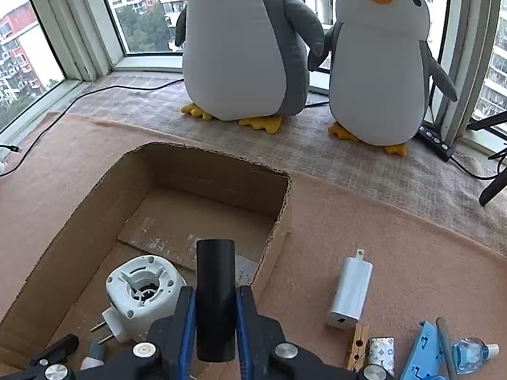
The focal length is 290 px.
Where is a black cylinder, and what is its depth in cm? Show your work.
Position in the image: (215, 298)
Edges: (195, 300), (235, 300)
Size in pixels = 235 - 195 = 40 px
Physical size ≈ 1.6 cm
Distance = focal length * physical size / size in pixels = 290 * 1.6 / 40 = 11.6 cm
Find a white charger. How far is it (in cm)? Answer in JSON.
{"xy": [349, 294], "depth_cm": 18.7}
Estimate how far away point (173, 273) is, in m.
0.207
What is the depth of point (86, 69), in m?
0.567
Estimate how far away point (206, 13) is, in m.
0.279
